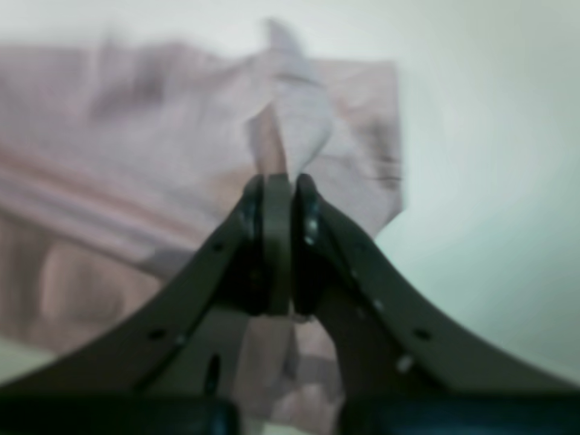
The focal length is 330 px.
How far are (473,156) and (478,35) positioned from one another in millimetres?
76

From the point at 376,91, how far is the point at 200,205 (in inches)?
4.73

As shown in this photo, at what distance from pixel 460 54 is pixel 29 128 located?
24.5cm

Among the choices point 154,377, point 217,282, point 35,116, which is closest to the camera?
point 154,377

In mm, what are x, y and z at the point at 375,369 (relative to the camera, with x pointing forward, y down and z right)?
(63, 29, 17)

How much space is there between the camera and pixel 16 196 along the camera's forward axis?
16.5 centimetres

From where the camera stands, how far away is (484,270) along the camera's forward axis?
217 millimetres

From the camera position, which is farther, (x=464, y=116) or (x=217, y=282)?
(x=464, y=116)

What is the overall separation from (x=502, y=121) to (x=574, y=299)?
0.474 ft

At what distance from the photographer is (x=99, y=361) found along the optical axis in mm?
52

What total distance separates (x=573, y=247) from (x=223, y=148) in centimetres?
25.2

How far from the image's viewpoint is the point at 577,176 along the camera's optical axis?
22.2cm

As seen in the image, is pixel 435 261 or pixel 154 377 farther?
pixel 435 261

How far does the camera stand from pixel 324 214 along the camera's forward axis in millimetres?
94

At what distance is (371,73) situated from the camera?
0.19 m

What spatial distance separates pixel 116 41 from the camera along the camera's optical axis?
0.576ft

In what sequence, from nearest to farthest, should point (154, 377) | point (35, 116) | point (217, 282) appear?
point (154, 377) < point (217, 282) < point (35, 116)

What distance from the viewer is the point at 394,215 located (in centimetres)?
20.3

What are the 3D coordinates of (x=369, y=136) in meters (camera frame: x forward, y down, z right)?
(0.188, -0.046, 0.046)

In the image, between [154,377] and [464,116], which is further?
[464,116]

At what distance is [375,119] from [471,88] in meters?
0.07

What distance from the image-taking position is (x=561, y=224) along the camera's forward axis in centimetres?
22.3

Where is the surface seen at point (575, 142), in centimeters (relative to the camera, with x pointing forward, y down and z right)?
(21.9, -5.3, 20.1)
